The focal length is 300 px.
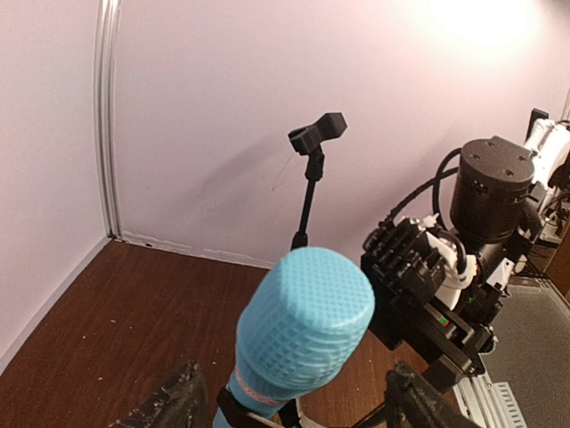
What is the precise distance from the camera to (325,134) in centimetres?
38.6

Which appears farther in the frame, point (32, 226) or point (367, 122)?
point (367, 122)

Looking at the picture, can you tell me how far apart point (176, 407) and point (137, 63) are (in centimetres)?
62.5

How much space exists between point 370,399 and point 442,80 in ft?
1.864

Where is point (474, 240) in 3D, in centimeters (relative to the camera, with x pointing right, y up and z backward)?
(13.3, -1.2, -19.2)

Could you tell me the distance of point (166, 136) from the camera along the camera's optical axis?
562 mm

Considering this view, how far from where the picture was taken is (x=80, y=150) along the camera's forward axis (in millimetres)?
489

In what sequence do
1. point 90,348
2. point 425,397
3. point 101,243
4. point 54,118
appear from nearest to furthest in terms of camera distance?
1. point 425,397
2. point 90,348
3. point 54,118
4. point 101,243

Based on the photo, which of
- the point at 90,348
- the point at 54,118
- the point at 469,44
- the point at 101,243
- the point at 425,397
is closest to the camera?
the point at 425,397

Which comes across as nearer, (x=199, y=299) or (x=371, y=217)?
(x=199, y=299)

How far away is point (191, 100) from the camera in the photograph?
0.526 meters

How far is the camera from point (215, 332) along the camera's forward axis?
452 mm

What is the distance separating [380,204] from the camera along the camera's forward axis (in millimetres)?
613

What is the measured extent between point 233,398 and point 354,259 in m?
0.568

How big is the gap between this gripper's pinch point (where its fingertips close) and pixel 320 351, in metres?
0.018

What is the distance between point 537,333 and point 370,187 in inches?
21.39

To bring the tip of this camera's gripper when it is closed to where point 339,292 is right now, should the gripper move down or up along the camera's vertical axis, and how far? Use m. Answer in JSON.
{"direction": "up", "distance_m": 0.031}

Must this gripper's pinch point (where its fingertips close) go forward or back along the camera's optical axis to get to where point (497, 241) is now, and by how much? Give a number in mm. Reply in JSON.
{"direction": "forward", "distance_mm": 90}

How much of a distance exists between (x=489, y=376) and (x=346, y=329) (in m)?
0.536

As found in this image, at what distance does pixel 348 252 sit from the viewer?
671 mm

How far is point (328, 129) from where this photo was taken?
38.3 cm

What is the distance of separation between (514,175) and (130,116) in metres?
0.646

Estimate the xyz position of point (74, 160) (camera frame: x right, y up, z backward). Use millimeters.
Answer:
(-432, 123, -477)

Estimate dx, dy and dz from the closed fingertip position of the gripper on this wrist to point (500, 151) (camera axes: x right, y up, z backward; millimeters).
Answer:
(151, 106, -86)

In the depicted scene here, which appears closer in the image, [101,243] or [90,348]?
[90,348]

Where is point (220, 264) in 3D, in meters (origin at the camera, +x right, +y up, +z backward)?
(-0.151, -0.085, -0.607)

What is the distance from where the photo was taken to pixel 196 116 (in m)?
0.541
